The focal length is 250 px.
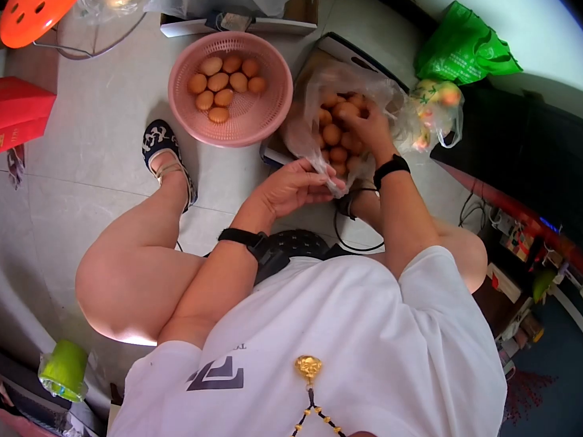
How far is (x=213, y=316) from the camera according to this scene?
258 millimetres

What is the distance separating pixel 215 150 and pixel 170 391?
1.856 ft

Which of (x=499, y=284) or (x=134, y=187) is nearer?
(x=134, y=187)

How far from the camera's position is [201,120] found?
1.651 feet

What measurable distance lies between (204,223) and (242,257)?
36.6 centimetres

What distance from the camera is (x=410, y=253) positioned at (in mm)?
336

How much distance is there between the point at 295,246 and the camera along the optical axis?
673 millimetres

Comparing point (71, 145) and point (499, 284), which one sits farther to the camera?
point (499, 284)

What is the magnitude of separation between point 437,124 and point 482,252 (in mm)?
414

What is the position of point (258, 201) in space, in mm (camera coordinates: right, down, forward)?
(-51, -27, 377)

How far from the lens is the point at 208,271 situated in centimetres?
30.4

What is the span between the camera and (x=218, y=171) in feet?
2.040

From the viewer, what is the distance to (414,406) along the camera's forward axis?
11.4cm

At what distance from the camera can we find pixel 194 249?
65.0cm

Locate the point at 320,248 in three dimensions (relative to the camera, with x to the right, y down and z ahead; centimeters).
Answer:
(8.5, 8.7, 70.1)

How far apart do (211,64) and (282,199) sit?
371mm

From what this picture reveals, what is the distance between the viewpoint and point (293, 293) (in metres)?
0.223

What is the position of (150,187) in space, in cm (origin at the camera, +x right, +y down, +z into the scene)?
(-38.2, -9.3, 58.9)

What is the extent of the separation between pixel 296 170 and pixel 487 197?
3.423 ft

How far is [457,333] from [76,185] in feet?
2.782
